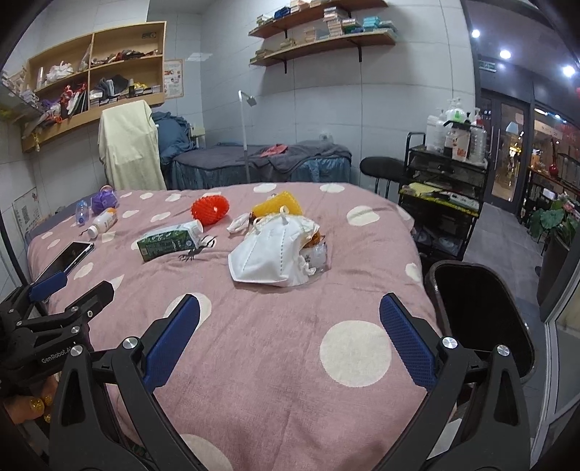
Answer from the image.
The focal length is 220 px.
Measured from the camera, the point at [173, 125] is 84.3 inches away.
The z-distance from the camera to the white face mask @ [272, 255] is 10.8 inches.
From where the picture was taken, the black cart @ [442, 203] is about 24.2 inches away.
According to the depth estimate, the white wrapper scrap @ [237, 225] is 16.9 inches from the camera.
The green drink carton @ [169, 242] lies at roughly 14.1 inches from the camera.
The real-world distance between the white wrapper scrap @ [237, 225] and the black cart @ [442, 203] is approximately 25.3 inches.
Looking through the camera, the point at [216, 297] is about 10.3 inches away.
